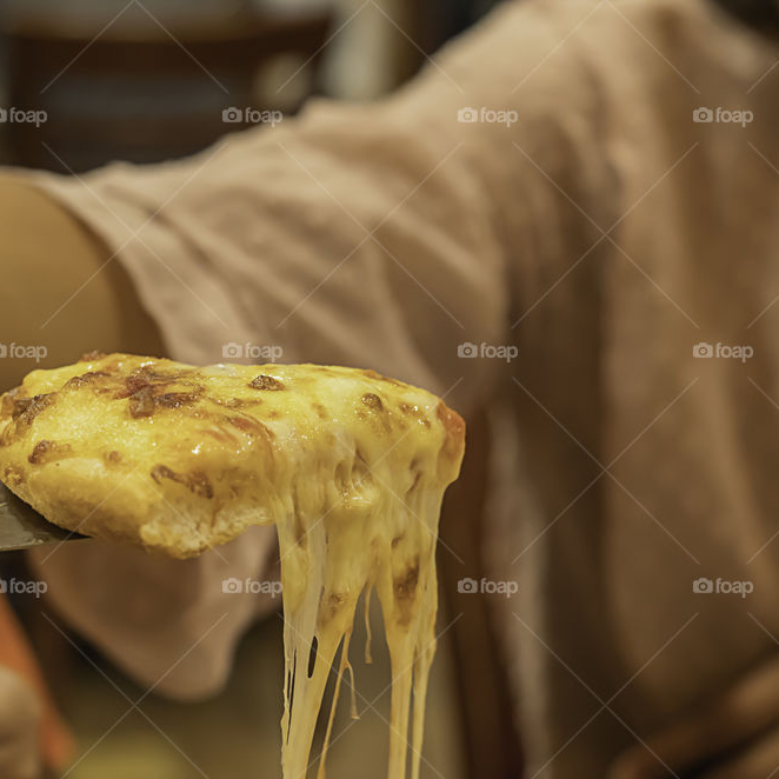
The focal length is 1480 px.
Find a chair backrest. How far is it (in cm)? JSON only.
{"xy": [140, 84], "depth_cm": 181.3}
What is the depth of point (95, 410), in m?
0.930
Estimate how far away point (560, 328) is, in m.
1.381
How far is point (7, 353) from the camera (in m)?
1.123
